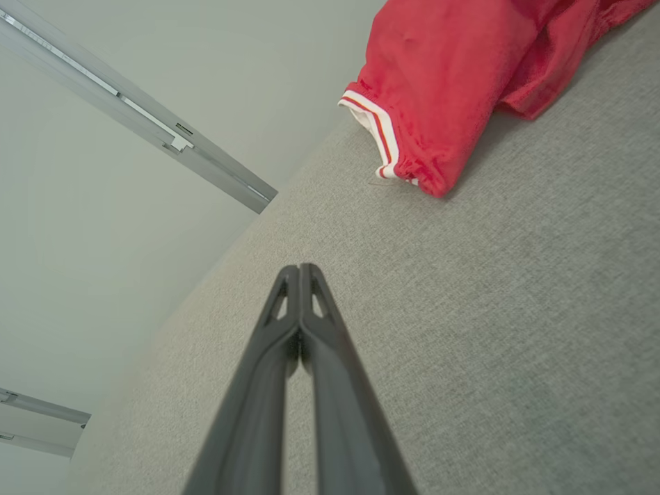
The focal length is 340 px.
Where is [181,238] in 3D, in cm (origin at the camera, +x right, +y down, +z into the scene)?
(-30.9, -1.7, 67.8)

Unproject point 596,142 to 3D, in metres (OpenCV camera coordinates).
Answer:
(0.130, -0.052, 0.179)

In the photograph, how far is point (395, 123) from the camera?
0.24 m

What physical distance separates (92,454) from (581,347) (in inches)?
22.55

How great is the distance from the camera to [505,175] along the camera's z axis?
0.20 metres

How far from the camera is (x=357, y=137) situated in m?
0.34

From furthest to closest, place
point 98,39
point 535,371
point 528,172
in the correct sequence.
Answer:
1. point 98,39
2. point 528,172
3. point 535,371

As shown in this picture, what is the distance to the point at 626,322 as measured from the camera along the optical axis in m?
0.14

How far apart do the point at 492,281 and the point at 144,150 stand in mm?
595

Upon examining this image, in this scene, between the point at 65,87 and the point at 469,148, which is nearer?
the point at 469,148

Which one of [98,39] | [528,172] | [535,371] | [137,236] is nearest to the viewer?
[535,371]

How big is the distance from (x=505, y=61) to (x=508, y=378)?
162mm

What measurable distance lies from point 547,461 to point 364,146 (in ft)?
0.86

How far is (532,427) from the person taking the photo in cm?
13.8

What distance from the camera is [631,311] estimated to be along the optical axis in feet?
0.45

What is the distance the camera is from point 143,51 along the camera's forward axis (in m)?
0.49

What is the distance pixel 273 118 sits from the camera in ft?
1.98

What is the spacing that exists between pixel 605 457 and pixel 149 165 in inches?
26.07

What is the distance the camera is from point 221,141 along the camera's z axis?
1.965 feet

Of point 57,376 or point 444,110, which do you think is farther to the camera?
point 57,376

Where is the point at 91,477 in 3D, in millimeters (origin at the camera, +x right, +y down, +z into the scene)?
(-306, 299, 394)

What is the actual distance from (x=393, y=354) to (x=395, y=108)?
0.17 m

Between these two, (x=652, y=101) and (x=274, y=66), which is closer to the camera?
(x=652, y=101)
